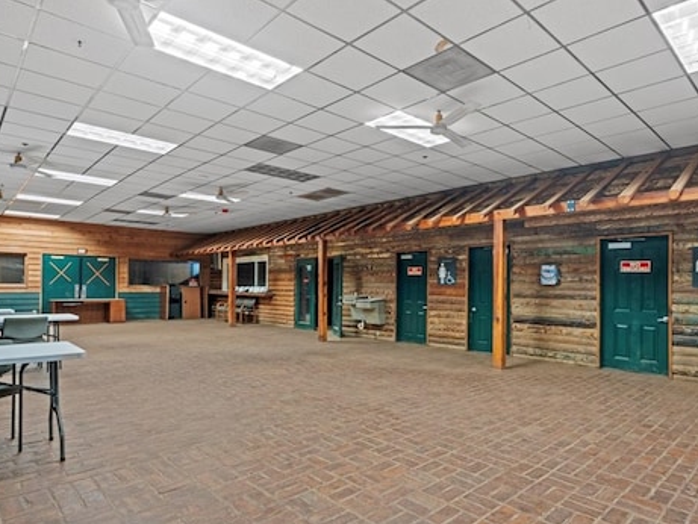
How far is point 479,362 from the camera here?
741 cm

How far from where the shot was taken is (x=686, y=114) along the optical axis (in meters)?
4.73

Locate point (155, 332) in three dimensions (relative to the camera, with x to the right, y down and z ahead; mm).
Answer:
(-5011, 1864, 12554)

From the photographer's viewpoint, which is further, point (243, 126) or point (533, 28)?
point (243, 126)

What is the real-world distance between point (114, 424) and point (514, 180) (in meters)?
6.79

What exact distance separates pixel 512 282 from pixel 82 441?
261 inches

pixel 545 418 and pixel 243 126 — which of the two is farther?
pixel 243 126

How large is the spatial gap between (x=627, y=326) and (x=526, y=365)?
1.62 m

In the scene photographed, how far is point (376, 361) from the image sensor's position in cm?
779

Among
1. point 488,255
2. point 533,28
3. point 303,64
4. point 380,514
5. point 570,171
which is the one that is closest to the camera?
point 380,514

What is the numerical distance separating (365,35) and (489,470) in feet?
11.0

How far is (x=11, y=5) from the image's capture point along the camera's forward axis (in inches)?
133

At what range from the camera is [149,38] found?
3299mm

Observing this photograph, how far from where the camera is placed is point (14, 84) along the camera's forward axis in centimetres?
472

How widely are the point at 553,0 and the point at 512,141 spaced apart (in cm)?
300

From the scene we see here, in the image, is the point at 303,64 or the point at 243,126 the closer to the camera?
the point at 303,64

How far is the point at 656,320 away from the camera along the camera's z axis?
622 cm

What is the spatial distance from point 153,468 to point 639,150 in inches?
267

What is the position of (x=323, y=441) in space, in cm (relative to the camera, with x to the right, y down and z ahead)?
(-20, 151, 387)

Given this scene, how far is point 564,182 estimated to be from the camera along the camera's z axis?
6.92m

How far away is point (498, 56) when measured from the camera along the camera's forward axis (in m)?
3.74

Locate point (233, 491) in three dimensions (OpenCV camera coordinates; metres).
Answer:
(-0.72, 1.47, 2.98)

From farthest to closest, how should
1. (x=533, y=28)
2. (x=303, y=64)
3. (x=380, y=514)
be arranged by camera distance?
(x=303, y=64) > (x=533, y=28) > (x=380, y=514)
